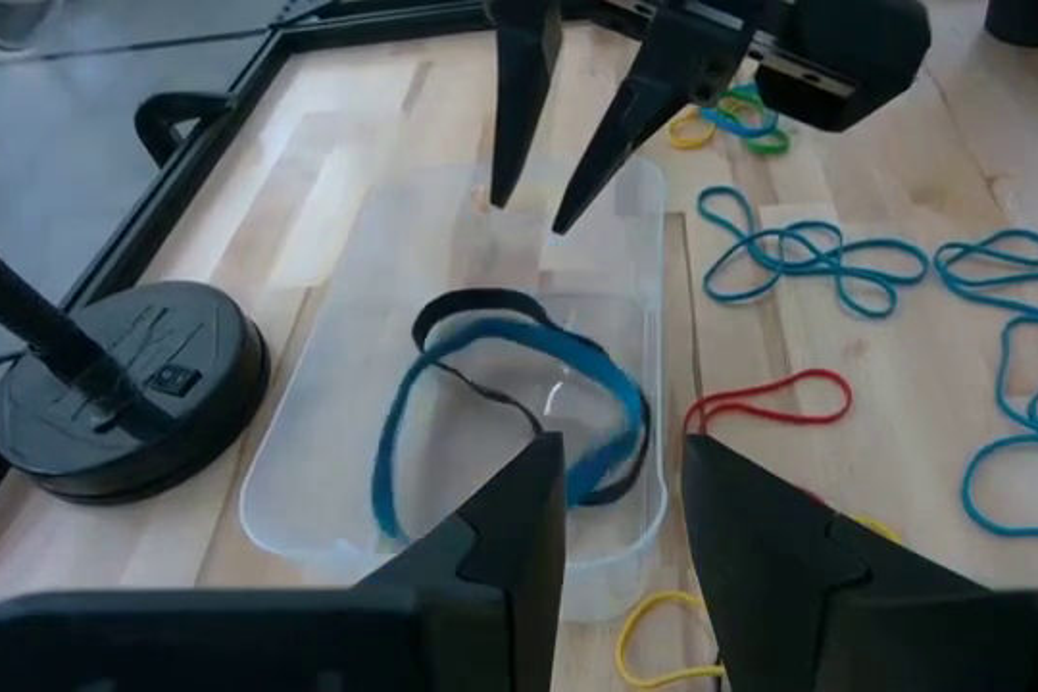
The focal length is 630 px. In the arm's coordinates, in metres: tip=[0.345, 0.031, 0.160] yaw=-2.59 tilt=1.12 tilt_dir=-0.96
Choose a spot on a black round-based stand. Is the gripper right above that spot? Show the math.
Black round-based stand: pixel (129, 396)
Where the gripper would land: below the image
Error right in the image ≈ -0.241 m
Error up in the image ≈ 0.131 m
Image right, in the arm's axes = (cos(yaw), sin(yaw)) = (cos(-2.59), sin(-2.59)) = (-0.852, -0.524)
Image up, in the arm's axes = (-sin(yaw), cos(yaw)) = (0.524, -0.852)
Move = error right * image right + error up * image up = -0.241 * (-0.852, -0.524) + 0.131 * (0.524, -0.852) = (0.274, 0.015) m
New position = tip + move = (0.345, 0.031) + (0.274, 0.015) = (0.619, 0.046) m
Distance to move = sqrt(0.274^2 + 0.015^2) = 0.274 m
Lined up (within 0.02 m)? 0.274 >= 0.02, so no
